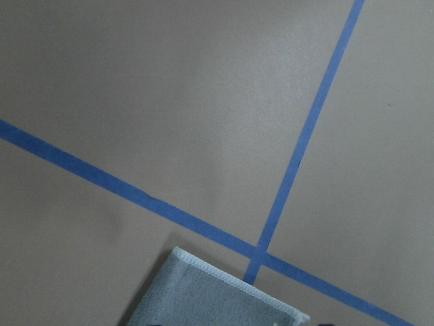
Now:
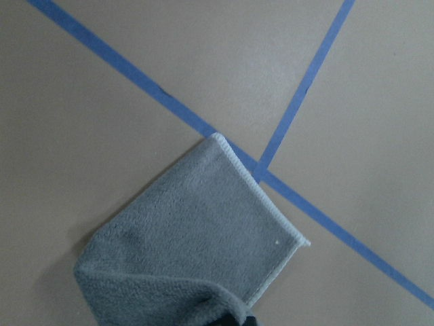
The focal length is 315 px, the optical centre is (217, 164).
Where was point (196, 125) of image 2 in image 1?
[188, 223]
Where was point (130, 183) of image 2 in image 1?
[126, 297]
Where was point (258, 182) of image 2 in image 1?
[257, 269]
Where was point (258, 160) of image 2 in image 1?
[255, 245]
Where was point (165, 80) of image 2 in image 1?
[151, 184]
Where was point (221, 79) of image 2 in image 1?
[208, 170]
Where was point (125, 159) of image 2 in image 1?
[118, 274]
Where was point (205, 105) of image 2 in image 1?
[194, 201]
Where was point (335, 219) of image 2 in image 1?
[344, 288]
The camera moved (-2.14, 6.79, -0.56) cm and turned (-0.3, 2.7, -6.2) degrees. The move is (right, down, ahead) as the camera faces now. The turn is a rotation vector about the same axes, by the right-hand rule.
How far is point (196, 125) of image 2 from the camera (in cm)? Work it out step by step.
In image 1: (188, 223)
Lens distortion: small
Corrected for the turn = (188, 223) rotated by (0.3, -2.7, 6.2) degrees = (167, 217)
Shift in y = 217 − 125 = 92 px
Pixels from centre = 217 − 164 = 53 px
Depth = (focal length × move down − pixels from centre × move ahead) ÷ shift = (315 × 6.79 − 53 × (-0.56)) ÷ 92 = (2138.85 − (-29.68)) ÷ 92 = 2168.53 ÷ 92 = 23.6 cm
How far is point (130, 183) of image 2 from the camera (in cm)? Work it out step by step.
In image 1: (126, 297)
Lens distortion: small
Corrected for the turn = (126, 297) rotated by (0.3, -2.7, 6.2) degrees = (96, 286)
Shift in y = 286 − 183 = 103 px
Pixels from centre = 286 − 164 = 122 px
Depth = (focal length × move down − pixels from centre × move ahead) ÷ shift = (315 × 6.79 − 122 × (-0.56)) ÷ 103 = (2138.85 − (-68.32)) ÷ 103 = 2207.17 ÷ 103 = 21.4 cm
